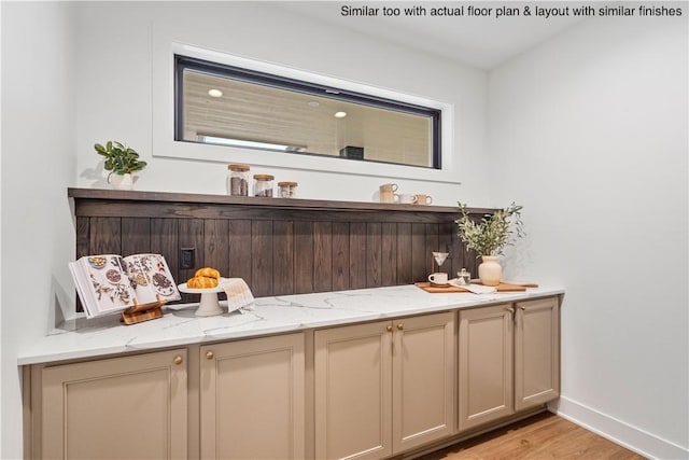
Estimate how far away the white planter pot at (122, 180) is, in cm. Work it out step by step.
Edges: (107, 179), (137, 180)
Real size ≈ 14.0 cm
Size in the image = √((137 - 107)² + (180 - 179)²) = 30 px
Focal length ≈ 330 px
Depth = focal length · real size / size in the image = 330 · 14.0 / 30 = 154.0 cm
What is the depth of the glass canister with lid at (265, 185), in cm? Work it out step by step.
Edges: (264, 174), (264, 197)
Real size ≈ 13.0 cm
Size in the image = 197 - 174 = 23 px
Depth = focal length · real size / size in the image = 330 · 13.0 / 23 = 186.5 cm
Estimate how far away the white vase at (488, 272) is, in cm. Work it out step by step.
Edges: (490, 255), (490, 286)
Real size ≈ 21.2 cm
Size in the image = 286 - 255 = 31 px
Depth = focal length · real size / size in the image = 330 · 21.2 / 31 = 225.7 cm
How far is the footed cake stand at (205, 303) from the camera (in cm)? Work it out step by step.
Edges: (179, 290), (223, 290)
Real size ≈ 20.1 cm
Size in the image = 223 - 179 = 44 px
Depth = focal length · real size / size in the image = 330 · 20.1 / 44 = 150.8 cm
